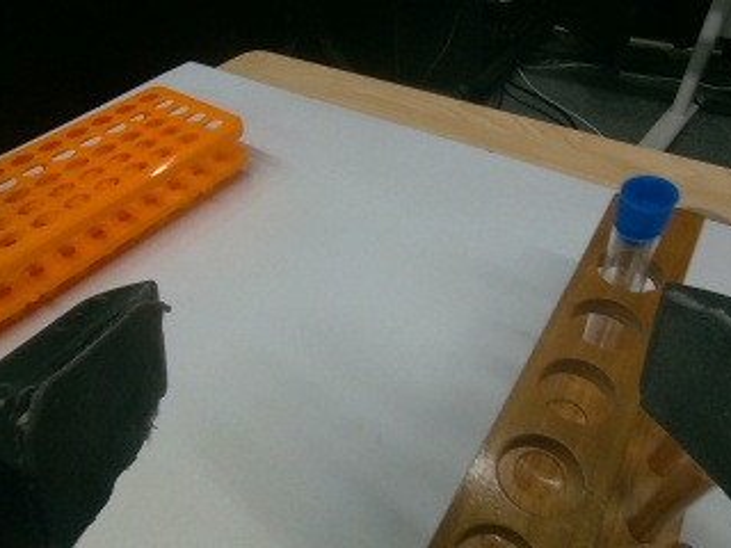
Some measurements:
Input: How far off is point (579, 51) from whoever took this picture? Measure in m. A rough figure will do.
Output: 1.91 meters
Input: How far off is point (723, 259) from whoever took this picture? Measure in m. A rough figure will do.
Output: 0.30 meters
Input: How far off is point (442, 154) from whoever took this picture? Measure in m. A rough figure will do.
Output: 0.40 meters
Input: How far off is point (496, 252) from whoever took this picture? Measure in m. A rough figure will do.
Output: 0.32 meters
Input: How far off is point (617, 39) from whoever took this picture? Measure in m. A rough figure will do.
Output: 1.46 meters
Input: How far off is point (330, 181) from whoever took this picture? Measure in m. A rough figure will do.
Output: 0.39 meters
